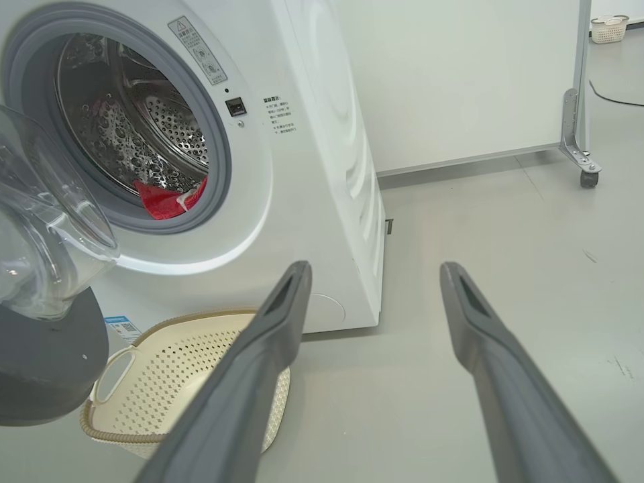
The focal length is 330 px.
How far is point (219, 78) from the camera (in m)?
0.418
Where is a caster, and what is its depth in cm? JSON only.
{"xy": [587, 176], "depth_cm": 91.5}
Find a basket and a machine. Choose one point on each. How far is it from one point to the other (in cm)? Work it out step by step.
Basket: at (128, 418), depth: about 54.6 cm
Machine: at (188, 96), depth: about 42.7 cm
Offset across the image: about 50.3 cm
Depth offset = 54.6 - 42.7 = 11.9 cm
Straight-line distance = sqrt(offset across the image^2 + depth offset^2) = sqrt(50.3^2 + 11.9^2) = 51.7 cm
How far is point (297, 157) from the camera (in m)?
0.457
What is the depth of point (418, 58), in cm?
89.6
